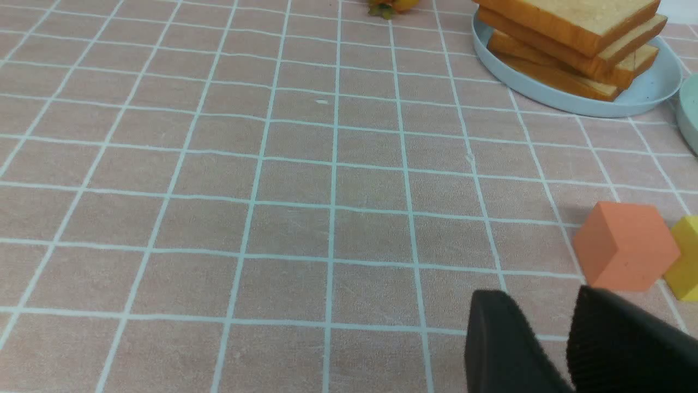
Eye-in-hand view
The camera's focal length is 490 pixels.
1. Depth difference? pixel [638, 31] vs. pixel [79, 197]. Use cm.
12.6 centimetres more distance.
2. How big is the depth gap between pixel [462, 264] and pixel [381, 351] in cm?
4.4 centimetres behind.
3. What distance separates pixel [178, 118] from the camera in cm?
Looks like 31.7 centimetres.
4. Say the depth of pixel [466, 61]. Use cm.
About 42.7 centimetres from the camera.
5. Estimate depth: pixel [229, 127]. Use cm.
31.9 centimetres, roughly.
